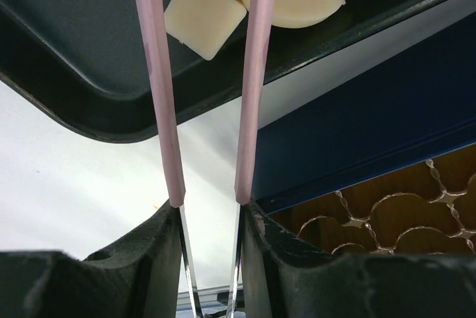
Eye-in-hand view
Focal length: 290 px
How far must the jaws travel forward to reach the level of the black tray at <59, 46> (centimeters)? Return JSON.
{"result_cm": 6.0}
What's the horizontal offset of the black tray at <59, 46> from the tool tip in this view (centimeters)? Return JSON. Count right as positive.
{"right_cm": -7.9}
